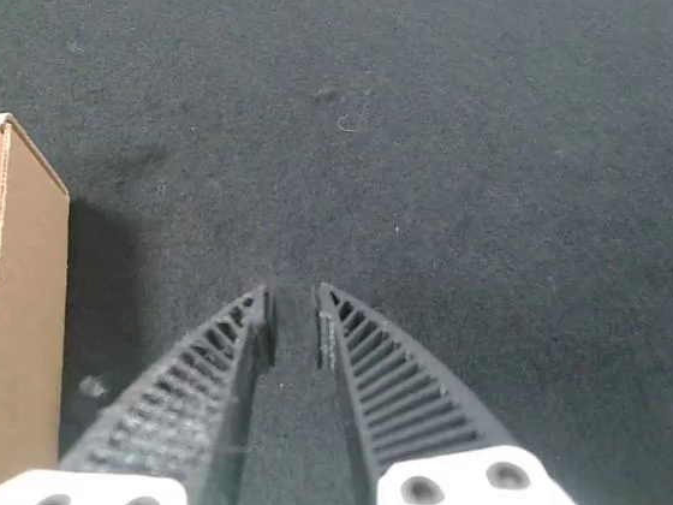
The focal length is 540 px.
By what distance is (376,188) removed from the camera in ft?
0.764

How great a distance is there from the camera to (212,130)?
0.831 feet

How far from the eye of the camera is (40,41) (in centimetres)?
29.0

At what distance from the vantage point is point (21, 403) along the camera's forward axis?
0.541 feet

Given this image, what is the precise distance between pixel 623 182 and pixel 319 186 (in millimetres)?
126

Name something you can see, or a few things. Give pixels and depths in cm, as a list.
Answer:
- box wall (10,312): 16.7 cm

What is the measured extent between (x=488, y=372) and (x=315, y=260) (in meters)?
0.076

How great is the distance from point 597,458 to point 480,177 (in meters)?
0.114

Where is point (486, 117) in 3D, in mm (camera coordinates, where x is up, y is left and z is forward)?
(62, -69, 250)

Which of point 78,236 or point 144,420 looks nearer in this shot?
point 144,420

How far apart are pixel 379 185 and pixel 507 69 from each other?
9.4 centimetres

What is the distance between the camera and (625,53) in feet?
0.870

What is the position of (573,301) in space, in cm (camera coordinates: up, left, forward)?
(-1.8, -8.7, 20.4)

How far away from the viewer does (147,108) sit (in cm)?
26.2

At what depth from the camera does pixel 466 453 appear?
85 millimetres

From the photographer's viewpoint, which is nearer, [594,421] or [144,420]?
[144,420]

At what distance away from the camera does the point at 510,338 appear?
0.198 metres

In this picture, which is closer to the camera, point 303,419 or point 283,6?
point 303,419
